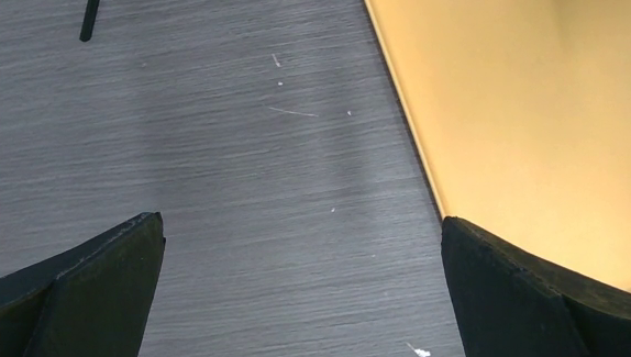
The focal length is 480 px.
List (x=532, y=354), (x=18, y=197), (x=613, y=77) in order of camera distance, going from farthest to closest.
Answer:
(x=18, y=197) > (x=613, y=77) > (x=532, y=354)

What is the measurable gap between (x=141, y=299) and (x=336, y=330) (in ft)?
0.831

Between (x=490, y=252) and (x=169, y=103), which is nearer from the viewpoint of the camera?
(x=490, y=252)

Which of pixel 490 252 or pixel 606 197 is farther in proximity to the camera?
pixel 606 197

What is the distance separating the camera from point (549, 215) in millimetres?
350

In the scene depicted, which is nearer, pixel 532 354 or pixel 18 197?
pixel 532 354

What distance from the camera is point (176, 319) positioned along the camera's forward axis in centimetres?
36.7

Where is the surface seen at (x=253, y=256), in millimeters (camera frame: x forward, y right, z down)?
(362, -47, 59)

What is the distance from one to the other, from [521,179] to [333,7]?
188 millimetres

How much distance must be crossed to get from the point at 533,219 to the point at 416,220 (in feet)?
0.281

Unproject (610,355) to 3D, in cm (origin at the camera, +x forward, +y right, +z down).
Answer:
(6.8, 4.2, 2.5)

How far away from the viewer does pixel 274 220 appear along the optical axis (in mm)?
360

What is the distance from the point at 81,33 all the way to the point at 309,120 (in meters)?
0.186

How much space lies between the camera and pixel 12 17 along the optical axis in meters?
0.360

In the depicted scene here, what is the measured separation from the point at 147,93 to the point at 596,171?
0.339 m

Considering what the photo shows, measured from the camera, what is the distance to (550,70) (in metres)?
0.345

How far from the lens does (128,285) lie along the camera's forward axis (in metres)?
0.121

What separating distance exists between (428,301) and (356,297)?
5.3 cm

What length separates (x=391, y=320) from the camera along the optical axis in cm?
36.0

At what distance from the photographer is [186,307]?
0.366m

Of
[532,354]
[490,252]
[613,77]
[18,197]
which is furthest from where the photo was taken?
[18,197]

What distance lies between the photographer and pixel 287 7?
35.1cm

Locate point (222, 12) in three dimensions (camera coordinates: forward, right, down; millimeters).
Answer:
(353, -70, -125)
